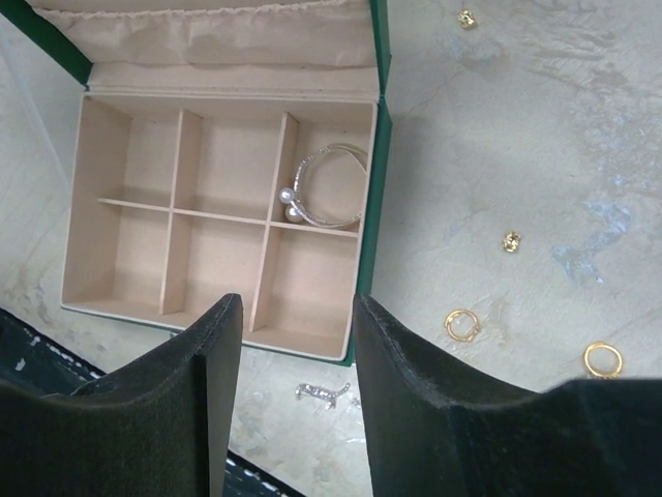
Query: If the aim is to nudge the charm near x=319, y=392 so it ends up further from the box lid, should the gripper contact the charm on its right or left side from the camera's perspective?
Result: Left.
Query: If the box lid were slid straight up to the top edge of the photo, would it still be in the right half?
Result: No.
Query: Starting a slow downward pan at the top of the picture, which would a viewer see before the other: the box lid or the charm?
Result: The box lid.
